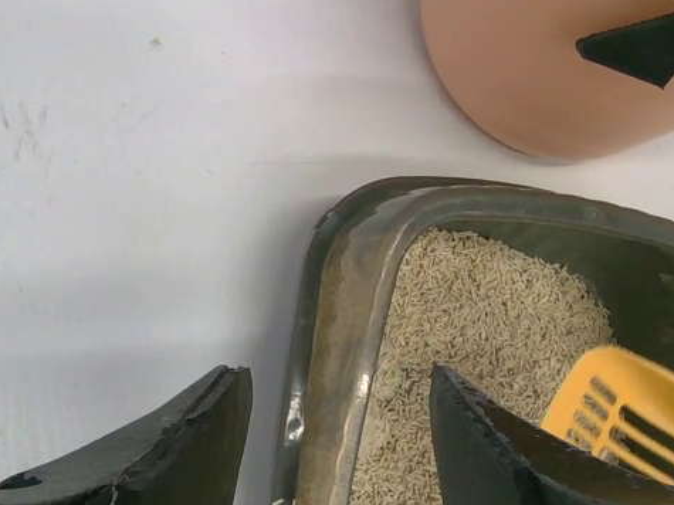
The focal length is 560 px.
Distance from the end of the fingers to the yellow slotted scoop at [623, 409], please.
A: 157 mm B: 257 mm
A
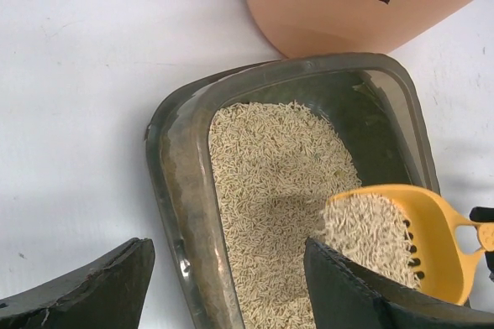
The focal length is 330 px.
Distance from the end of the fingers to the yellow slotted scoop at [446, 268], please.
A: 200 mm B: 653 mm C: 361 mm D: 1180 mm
A
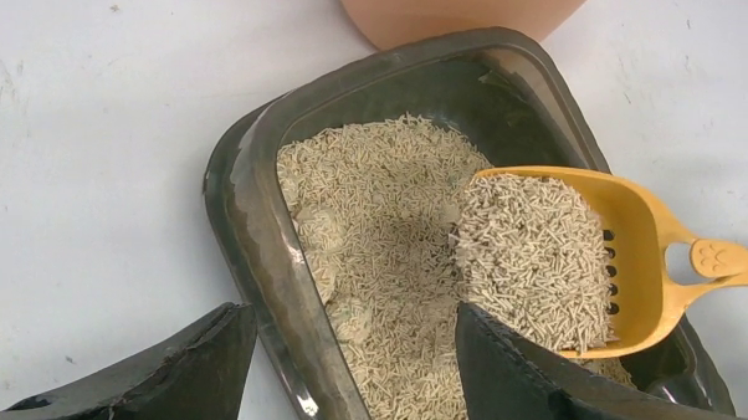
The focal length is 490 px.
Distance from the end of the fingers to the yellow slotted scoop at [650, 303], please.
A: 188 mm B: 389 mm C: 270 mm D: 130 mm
A
